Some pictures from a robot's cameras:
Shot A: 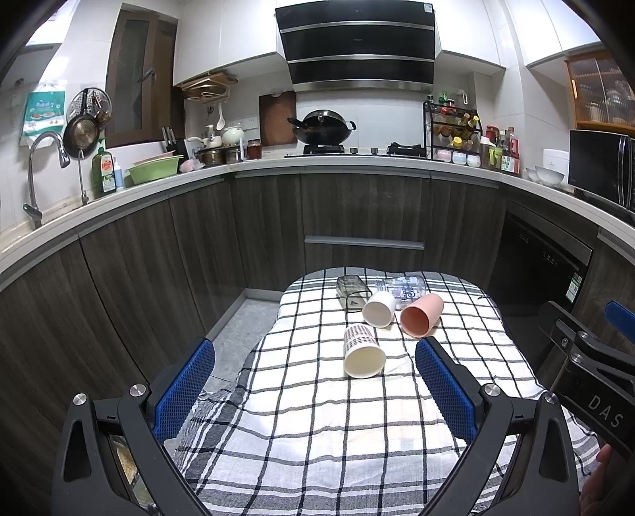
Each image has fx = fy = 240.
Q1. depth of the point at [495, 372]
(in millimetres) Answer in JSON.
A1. {"result_mm": 350}

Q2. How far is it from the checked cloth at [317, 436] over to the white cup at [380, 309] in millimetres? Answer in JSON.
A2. {"result_mm": 293}

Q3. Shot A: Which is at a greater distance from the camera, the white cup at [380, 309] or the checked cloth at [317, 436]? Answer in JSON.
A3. {"result": "white cup"}

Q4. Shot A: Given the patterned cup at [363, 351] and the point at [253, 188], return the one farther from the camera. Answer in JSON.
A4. {"result": "point at [253, 188]"}

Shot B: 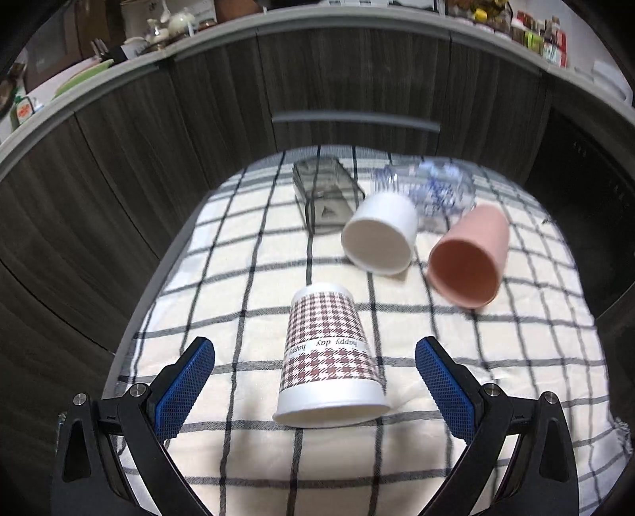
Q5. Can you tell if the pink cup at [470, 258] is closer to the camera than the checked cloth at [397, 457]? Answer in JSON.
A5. {"result": false}

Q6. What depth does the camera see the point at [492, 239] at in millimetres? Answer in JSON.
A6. {"result_mm": 169}

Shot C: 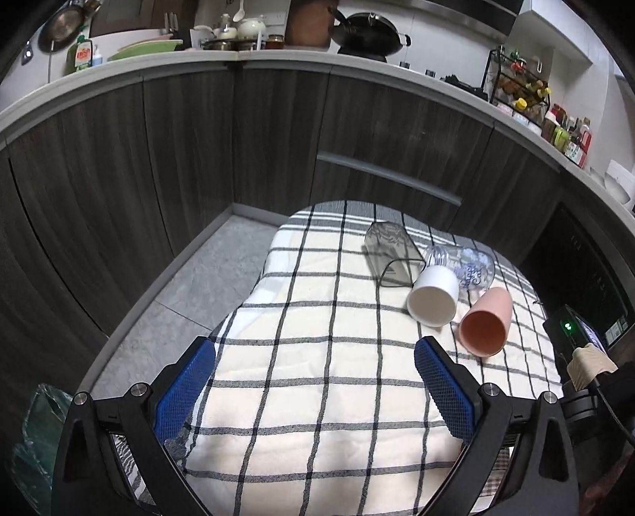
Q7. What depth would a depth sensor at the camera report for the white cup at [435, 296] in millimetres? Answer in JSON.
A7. {"result_mm": 276}

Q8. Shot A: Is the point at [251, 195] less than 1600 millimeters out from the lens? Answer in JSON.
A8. {"result": true}

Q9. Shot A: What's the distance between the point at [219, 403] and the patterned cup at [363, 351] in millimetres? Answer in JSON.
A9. {"result_mm": 253}

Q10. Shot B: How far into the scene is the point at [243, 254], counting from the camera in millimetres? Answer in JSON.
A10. {"result_mm": 266}

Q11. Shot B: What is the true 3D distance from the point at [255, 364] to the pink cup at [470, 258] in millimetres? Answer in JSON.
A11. {"result_mm": 217}

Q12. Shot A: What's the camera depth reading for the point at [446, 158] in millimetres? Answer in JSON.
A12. {"result_mm": 1099}

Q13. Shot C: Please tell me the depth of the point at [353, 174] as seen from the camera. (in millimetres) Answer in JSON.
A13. {"result_mm": 867}

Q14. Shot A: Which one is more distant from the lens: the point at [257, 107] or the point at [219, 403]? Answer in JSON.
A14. {"result": "point at [257, 107]"}

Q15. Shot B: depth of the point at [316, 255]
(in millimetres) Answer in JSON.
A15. {"result_mm": 257}

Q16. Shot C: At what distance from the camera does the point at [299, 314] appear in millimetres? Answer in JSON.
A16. {"result_mm": 290}

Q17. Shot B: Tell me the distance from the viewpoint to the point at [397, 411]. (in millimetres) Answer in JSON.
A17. {"result_mm": 158}

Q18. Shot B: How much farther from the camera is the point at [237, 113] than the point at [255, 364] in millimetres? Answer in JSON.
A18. {"result_mm": 539}

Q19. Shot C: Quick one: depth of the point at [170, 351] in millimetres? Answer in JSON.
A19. {"result_mm": 679}

